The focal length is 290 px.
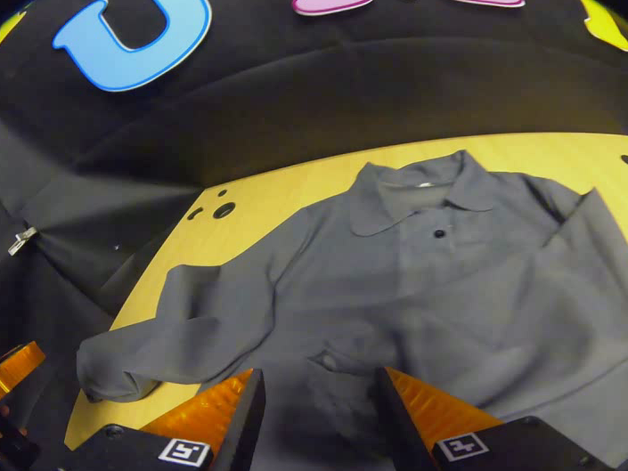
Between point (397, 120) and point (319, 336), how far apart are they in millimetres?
435

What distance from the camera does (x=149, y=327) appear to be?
342 millimetres

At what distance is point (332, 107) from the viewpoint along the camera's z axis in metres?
0.458

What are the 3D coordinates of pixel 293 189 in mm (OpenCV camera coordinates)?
(-40, -104, 555)

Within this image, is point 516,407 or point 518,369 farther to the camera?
point 518,369

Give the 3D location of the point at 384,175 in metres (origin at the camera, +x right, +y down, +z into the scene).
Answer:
(0.114, -0.110, 0.445)

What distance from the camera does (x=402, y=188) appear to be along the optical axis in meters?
0.418

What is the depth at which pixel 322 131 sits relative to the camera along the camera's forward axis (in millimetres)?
511

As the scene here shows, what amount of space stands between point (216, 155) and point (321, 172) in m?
0.227

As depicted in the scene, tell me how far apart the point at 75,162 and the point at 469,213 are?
0.842 meters

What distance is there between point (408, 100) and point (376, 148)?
5.82 inches

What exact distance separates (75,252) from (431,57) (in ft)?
3.121

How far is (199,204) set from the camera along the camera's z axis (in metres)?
0.683

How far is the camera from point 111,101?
0.393 m

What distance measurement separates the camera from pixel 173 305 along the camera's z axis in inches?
11.74

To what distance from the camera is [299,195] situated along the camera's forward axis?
52.9 cm

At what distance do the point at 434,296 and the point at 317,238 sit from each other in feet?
0.650

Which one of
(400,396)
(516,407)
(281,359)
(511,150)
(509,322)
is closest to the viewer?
(400,396)

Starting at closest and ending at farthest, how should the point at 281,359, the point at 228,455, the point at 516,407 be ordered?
the point at 228,455, the point at 516,407, the point at 281,359

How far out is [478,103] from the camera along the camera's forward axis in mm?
402

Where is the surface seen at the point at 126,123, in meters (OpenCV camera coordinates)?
(-0.381, -0.270, 0.452)

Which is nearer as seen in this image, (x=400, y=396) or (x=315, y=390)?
(x=400, y=396)

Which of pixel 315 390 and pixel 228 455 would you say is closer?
pixel 228 455
